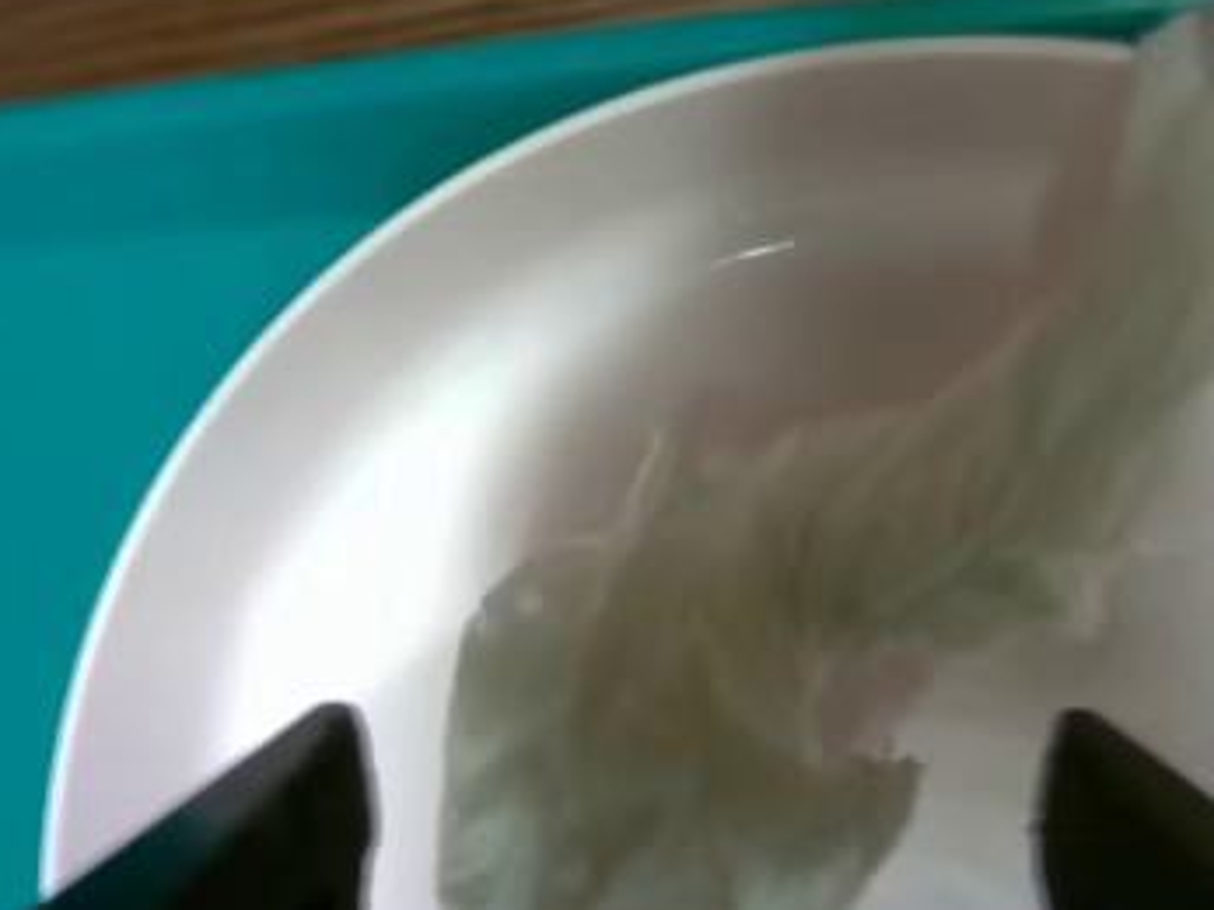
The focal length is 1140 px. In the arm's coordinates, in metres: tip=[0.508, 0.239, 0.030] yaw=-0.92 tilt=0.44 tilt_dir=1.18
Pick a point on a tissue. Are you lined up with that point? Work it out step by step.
Tissue: pixel (813, 600)
Spot straight below the gripper: (741, 696)
Error right in the image ≈ 0.007 m
Error up in the image ≈ 0.010 m
Image right, in the arm's axes = (cos(yaw), sin(yaw)) = (cos(-0.92), sin(-0.92)) = (0.606, -0.796)
Image up, in the arm's axes = (-sin(yaw), cos(yaw)) = (0.796, 0.606)
Move = error right * image right + error up * image up = 0.007 * (0.606, -0.796) + 0.010 * (0.796, 0.606) = (0.012, 0.000) m
New position = tip + move = (0.508, 0.239) + (0.012, 0.000) = (0.520, 0.239) m
Length of the move = sqrt(0.012^2 + 0.000^2) = 0.012 m
Lined up (within 0.02 m)? 0.012 < 0.02, so yes
